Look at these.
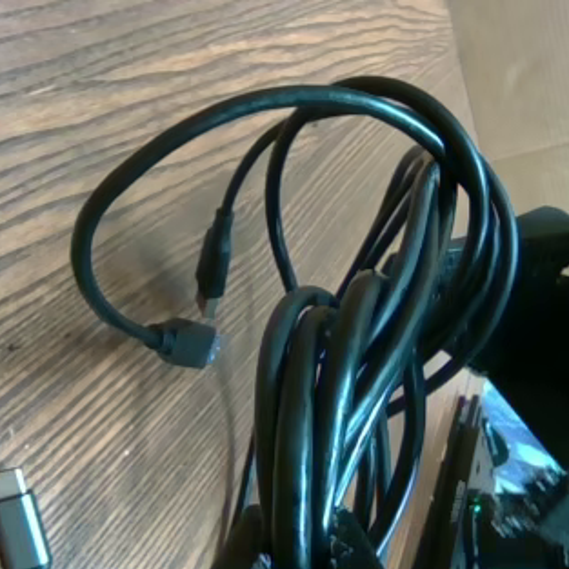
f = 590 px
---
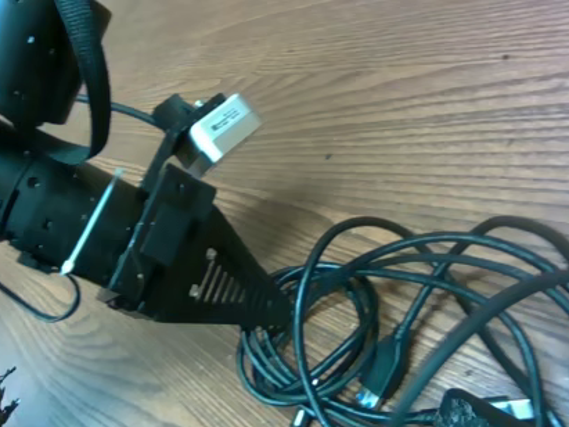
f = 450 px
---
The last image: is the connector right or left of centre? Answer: Right.
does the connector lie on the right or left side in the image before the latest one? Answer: Left.
